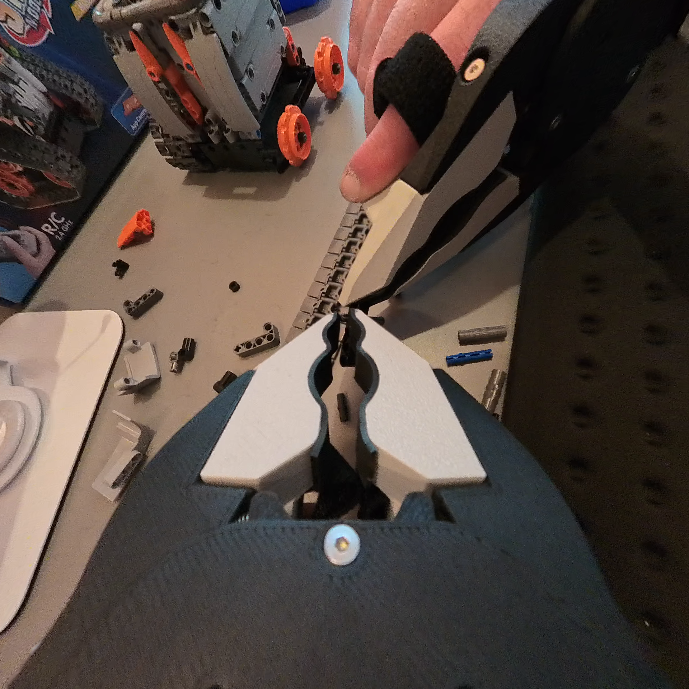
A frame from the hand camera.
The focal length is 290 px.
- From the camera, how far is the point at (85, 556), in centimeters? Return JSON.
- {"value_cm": 18.2}
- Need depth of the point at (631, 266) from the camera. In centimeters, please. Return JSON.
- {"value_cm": 13.7}
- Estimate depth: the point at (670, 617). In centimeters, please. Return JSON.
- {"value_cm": 9.7}
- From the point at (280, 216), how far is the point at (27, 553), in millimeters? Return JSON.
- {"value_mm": 294}
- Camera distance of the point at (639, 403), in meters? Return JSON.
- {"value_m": 0.119}
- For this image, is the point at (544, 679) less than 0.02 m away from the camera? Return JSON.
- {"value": false}
